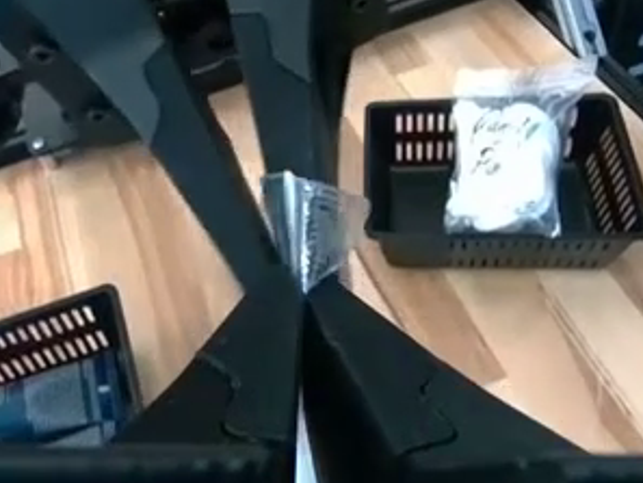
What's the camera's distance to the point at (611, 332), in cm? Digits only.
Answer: 43.1
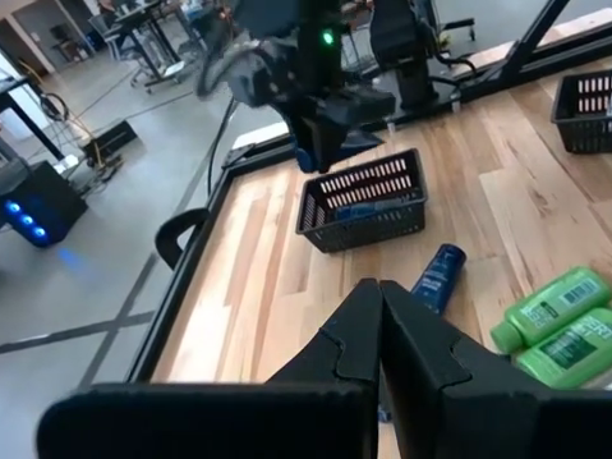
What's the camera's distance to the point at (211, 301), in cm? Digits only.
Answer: 54.7
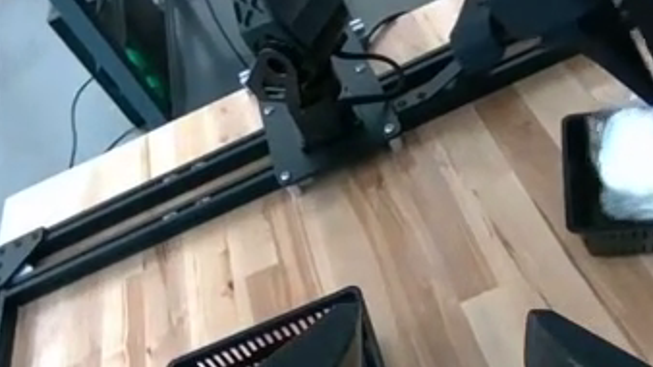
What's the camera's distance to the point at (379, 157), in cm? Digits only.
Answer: 60.5
